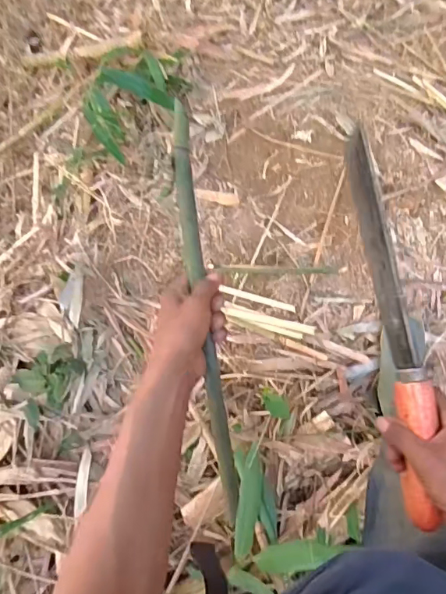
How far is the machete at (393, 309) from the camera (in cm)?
45.9
